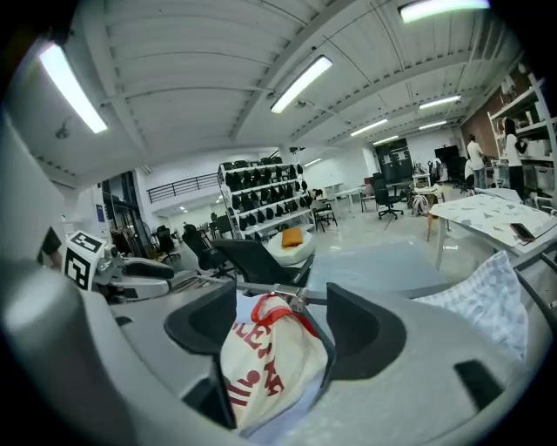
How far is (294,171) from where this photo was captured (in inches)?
126.43

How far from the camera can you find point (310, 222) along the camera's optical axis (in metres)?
3.953

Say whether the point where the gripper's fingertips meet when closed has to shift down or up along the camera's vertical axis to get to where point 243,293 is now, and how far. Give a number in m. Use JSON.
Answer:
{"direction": "down", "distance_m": 0.154}

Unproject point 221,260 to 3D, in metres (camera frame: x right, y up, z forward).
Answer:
(-1.030, -0.744, 2.126)

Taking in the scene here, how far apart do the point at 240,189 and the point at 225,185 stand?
0.974 ft

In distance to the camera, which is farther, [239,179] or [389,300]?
[239,179]

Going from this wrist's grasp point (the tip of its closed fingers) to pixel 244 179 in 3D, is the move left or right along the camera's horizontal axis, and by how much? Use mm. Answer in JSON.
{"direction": "left", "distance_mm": 710}

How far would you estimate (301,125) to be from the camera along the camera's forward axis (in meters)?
3.210

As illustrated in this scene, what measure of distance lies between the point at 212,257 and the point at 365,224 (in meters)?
3.373

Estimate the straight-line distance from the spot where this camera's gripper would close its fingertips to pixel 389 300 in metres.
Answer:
0.521

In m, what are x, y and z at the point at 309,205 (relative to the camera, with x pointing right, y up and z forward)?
(0.787, 0.361, 3.462)

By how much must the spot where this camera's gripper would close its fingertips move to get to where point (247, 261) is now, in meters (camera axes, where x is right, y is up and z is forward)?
(-0.187, -0.205, 0.640)

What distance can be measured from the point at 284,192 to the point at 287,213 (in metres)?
0.522

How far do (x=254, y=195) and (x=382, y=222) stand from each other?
2.948m

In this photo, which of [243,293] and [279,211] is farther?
[279,211]

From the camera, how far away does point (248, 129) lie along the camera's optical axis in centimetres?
272.1

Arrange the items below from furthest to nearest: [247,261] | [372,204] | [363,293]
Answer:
[372,204] > [247,261] > [363,293]

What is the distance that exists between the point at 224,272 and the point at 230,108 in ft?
9.877

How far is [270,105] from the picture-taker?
81.68 inches

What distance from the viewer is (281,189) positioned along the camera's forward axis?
2.991 metres

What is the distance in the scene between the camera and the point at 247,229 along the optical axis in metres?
2.495

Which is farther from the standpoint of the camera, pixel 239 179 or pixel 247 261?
pixel 239 179

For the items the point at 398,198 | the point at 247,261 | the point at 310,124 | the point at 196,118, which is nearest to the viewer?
the point at 247,261

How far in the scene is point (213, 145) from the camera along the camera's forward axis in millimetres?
2597

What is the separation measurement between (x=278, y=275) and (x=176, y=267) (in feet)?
11.508

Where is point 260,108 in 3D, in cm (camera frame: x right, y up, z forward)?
(-37.8, 213.2, 208.4)

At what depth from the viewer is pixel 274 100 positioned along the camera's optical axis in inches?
76.29
